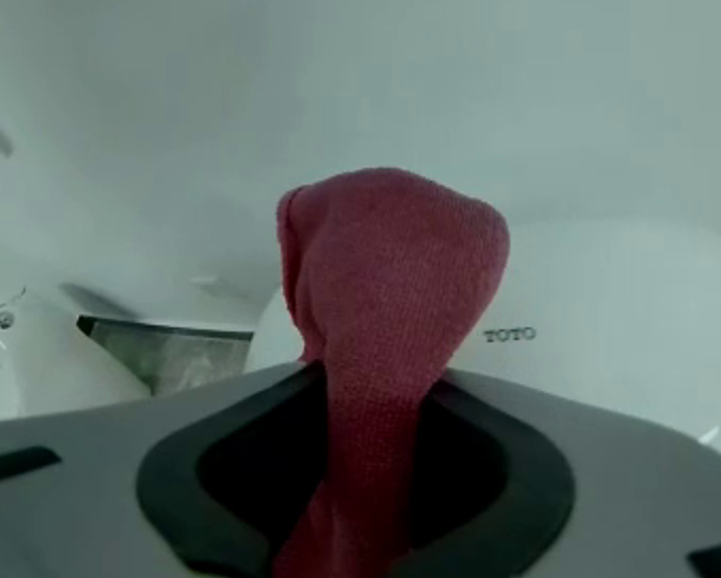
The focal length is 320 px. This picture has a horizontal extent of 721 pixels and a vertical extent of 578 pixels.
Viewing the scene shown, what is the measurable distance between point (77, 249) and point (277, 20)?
798 millimetres

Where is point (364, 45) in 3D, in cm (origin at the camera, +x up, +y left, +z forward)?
(18.6, -0.3, 20.0)

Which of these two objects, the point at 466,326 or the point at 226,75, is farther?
the point at 226,75

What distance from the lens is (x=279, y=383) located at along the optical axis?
0.290 feet

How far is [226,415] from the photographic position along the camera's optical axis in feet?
0.23

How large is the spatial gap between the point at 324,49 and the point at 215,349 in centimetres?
105.1

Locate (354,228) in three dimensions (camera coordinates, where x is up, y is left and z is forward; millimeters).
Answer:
(18, 2, 94)

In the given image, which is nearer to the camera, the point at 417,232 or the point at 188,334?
the point at 417,232

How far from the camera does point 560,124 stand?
24.1 centimetres

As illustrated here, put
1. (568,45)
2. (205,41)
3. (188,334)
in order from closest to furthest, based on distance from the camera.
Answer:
(568,45) → (205,41) → (188,334)

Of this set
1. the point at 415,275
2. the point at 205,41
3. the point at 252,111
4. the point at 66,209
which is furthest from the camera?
the point at 66,209

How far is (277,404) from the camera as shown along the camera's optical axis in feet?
0.26

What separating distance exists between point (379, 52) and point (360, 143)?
0.322ft

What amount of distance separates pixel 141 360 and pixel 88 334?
518mm

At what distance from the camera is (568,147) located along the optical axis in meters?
0.26

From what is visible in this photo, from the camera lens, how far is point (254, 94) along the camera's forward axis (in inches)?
9.83

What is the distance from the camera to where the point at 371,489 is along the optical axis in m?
0.09

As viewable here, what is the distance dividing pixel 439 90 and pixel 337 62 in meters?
0.09

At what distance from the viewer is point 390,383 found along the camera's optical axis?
3.32 inches

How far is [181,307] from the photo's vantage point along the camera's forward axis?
865 mm

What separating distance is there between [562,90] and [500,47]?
7.2 centimetres

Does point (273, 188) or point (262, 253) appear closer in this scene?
point (273, 188)

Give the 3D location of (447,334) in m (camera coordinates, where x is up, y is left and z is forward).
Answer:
(-0.013, -0.023, 0.088)
